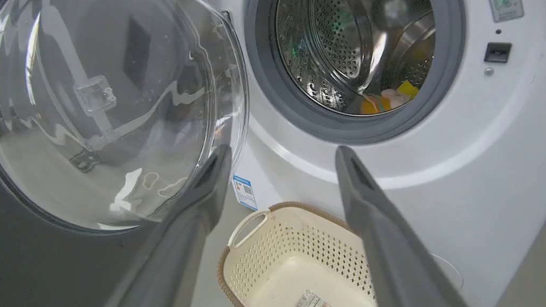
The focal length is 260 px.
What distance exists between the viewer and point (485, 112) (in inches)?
12.14

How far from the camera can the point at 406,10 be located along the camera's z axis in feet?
2.028

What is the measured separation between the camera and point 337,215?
0.550 meters

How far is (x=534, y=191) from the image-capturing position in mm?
306

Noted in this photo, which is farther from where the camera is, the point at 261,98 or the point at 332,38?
the point at 332,38

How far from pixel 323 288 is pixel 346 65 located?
0.605 metres

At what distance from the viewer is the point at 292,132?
1.739 feet

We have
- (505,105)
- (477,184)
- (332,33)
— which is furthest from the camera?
(332,33)

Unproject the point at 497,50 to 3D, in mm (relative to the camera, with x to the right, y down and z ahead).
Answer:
(247, -112, 271)

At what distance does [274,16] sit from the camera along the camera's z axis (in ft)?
1.519

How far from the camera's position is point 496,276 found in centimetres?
40.2

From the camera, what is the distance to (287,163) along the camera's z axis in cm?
56.2

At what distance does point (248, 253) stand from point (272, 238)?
6.9 centimetres

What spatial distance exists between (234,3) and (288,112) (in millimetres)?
220

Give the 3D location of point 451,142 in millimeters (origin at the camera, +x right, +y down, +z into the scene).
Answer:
(245, -15, 351)

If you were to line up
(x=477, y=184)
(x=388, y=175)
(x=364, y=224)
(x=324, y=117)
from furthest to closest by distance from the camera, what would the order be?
(x=324, y=117) > (x=388, y=175) > (x=477, y=184) > (x=364, y=224)

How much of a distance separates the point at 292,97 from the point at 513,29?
13.81 inches

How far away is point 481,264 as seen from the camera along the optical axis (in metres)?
0.408

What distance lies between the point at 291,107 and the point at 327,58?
371 mm

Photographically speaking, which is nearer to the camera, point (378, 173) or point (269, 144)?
point (378, 173)

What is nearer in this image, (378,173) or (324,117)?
(378,173)

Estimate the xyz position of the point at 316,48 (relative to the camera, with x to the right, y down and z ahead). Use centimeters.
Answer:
(13.3, -32.6, 79.1)

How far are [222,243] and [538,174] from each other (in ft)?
2.158
